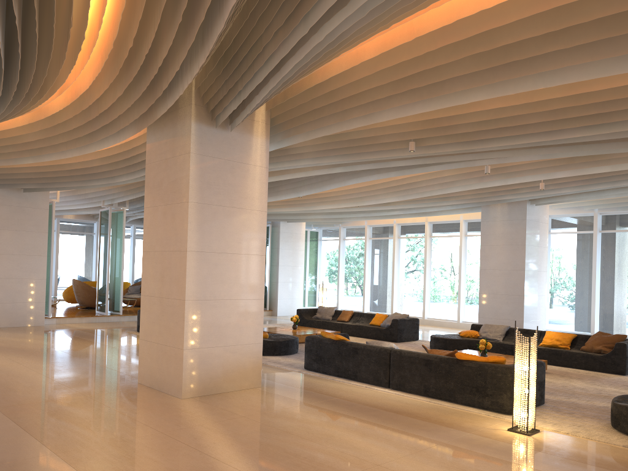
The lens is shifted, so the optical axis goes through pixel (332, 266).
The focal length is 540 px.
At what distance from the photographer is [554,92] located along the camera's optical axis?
21.4ft

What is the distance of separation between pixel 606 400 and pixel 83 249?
20911 mm

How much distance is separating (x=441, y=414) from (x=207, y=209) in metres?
3.91

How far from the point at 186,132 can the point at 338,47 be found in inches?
107

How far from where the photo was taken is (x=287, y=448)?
5.10 metres

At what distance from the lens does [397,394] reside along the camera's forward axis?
7517 mm

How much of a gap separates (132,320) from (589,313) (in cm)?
1323

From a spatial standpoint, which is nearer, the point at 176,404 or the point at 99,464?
the point at 99,464

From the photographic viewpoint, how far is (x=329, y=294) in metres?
22.0

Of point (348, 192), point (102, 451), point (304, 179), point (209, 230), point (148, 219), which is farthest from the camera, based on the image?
point (348, 192)

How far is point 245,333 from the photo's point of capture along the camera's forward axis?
7538mm

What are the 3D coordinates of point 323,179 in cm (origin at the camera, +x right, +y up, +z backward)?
(-20, 190, -1182)

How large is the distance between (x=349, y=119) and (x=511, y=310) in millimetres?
8387

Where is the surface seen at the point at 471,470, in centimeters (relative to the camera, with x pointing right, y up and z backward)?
(118, -174, -465)

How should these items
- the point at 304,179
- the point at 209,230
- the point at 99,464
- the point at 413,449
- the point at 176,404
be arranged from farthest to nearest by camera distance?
the point at 304,179 > the point at 209,230 > the point at 176,404 > the point at 413,449 > the point at 99,464

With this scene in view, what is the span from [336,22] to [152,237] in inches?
180

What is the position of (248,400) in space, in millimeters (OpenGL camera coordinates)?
(-1073, -1700, -6938)

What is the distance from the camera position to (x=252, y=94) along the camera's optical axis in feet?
20.2

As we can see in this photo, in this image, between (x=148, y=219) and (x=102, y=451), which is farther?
(x=148, y=219)

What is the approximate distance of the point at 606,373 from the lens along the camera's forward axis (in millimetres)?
9771

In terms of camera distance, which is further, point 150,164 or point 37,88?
point 150,164

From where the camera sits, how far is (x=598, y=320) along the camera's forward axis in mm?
14610

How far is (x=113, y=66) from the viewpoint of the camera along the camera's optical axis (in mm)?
6367
